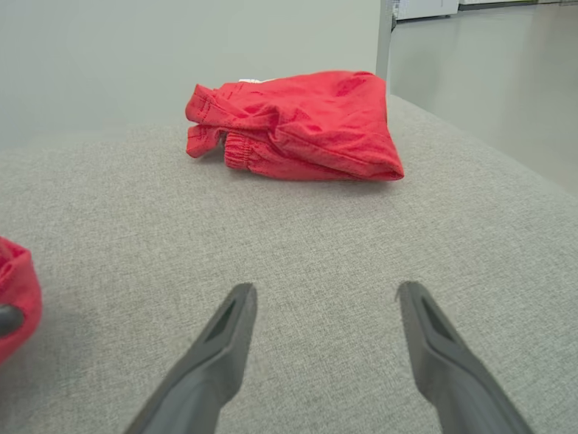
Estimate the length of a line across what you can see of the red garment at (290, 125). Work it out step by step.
Actual size ≈ 14.4 cm
Edges: (195, 125), (386, 125)
Size in the image = 386 - 195 = 191 px
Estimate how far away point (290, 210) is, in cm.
24.4
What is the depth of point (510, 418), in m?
0.064
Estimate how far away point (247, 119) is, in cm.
24.8
